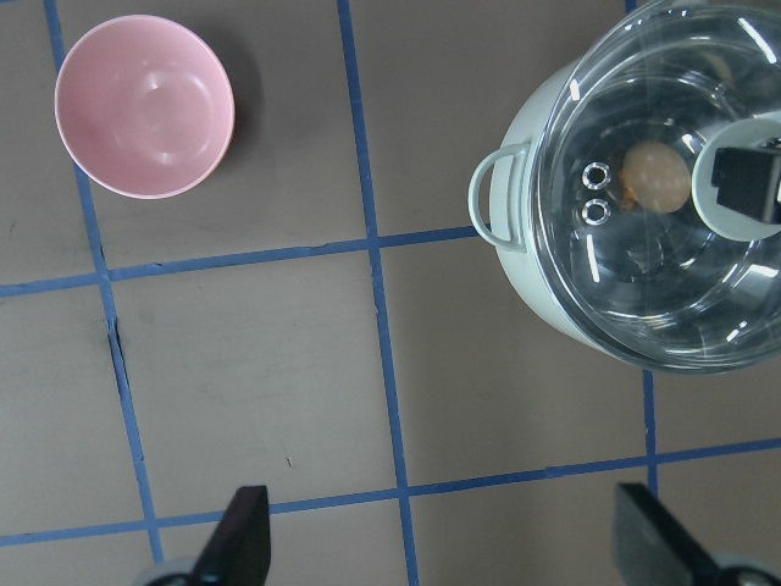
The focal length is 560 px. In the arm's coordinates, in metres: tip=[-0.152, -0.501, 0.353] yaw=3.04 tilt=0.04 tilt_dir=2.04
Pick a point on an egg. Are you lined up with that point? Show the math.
Egg: pixel (654, 173)
Spot straight below the gripper: (399, 304)
Error right in the image ≈ 0.190 m
Error up in the image ≈ 0.108 m
Image right, in the arm's axes = (cos(yaw), sin(yaw)) = (cos(3.04), sin(3.04)) = (-0.995, 0.101)
Image up, in the arm's axes = (-sin(yaw), cos(yaw)) = (-0.101, -0.995)
Move = error right × image right + error up × image up = 0.190 × (-0.995, 0.101) + 0.108 × (-0.101, -0.995) = (-0.200, -0.088) m
Target = tip + move = (-0.152, -0.501) + (-0.200, -0.088) = (-0.352, -0.589) m
Distance to move = √((-0.200)² + (-0.088)²) = 0.219 m
Lined up (within 0.02 m)? 0.219 ≥ 0.02, so no
